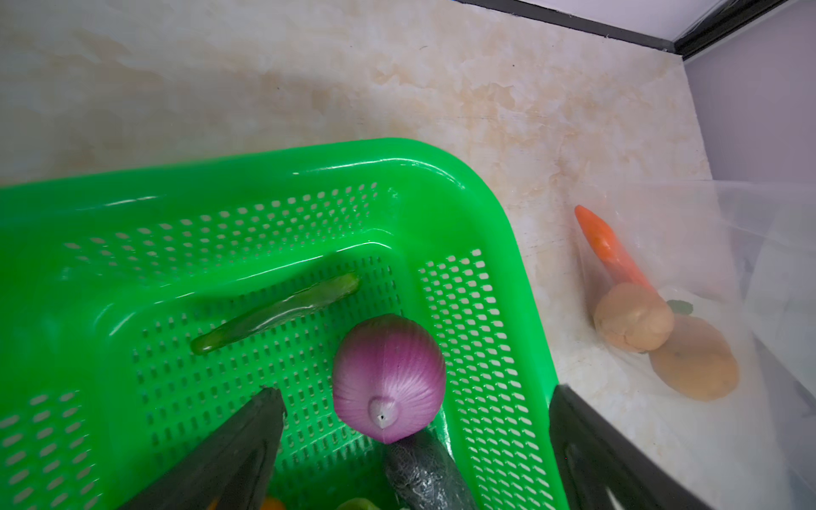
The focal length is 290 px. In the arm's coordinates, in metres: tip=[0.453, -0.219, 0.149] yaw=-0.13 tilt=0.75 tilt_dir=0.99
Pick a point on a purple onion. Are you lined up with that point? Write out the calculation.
Purple onion: at (389, 362)
Going straight down, the gripper lands at: (360, 363)
Error right in the picture: about 0.015 m
Error up in the picture: about 0.001 m
Picture right, in the arm's axes = (cos(yaw), sin(yaw)) = (cos(-0.13), sin(-0.13)) = (0.992, -0.130)
Picture up, in the arm's axes = (-sin(yaw), cos(yaw)) = (0.130, 0.992)
Move = error right * picture right + error up * picture up = 0.015 * (0.992, -0.130) + 0.001 * (0.130, 0.992) = (0.015, -0.001) m
Goal = tip + move = (0.453, -0.219) + (0.015, -0.001) = (0.468, -0.220) m
Length of the move = sqrt(0.015^2 + (-0.001)^2) = 0.015 m
Lined up (within 0.02 m)? 0.015 < 0.02, so yes
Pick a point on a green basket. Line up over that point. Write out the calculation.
Green basket: at (140, 256)
Going straight down, the gripper lands at: (360, 363)
Error right in the picture: about -0.105 m
Error up in the picture: about 0.053 m
Picture right, in the arm's axes = (cos(yaw), sin(yaw)) = (cos(-0.13), sin(-0.13)) = (0.992, -0.130)
Picture up, in the arm's axes = (-sin(yaw), cos(yaw)) = (0.130, 0.992)
Move = error right * picture right + error up * picture up = -0.105 * (0.992, -0.130) + 0.053 * (0.130, 0.992) = (-0.097, 0.066) m
Goal = tip + move = (0.453, -0.219) + (-0.097, 0.066) = (0.356, -0.153) m
Length of the move = sqrt((-0.097)^2 + 0.066^2) = 0.117 m
Lined up before the move (within 0.02 m)? 0.117 >= 0.02, so no
